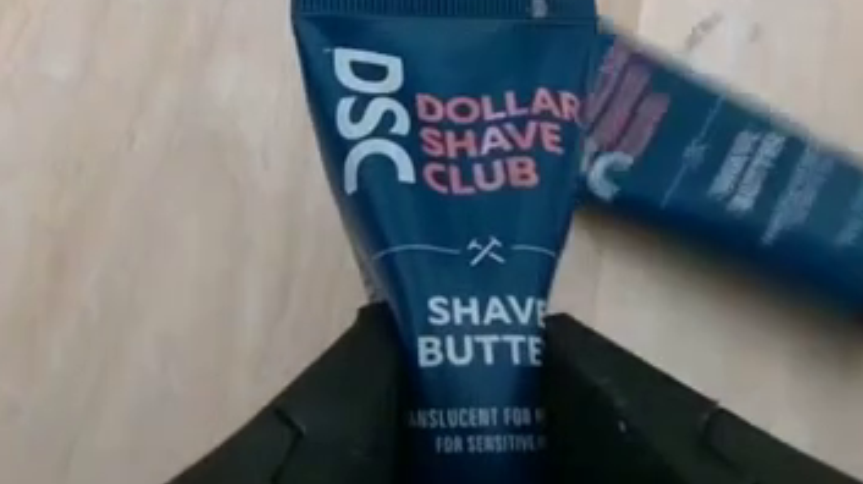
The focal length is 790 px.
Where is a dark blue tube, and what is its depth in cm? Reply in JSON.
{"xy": [702, 167], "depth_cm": 15.3}
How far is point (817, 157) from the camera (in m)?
0.15
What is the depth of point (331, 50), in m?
0.10
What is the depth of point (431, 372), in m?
0.09
